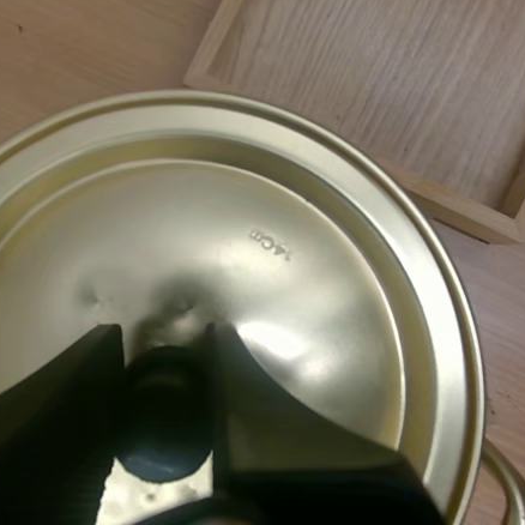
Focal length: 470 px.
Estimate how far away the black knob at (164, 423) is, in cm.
11.8
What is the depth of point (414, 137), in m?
0.213
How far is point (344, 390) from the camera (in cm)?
14.0
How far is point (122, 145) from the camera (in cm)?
13.4
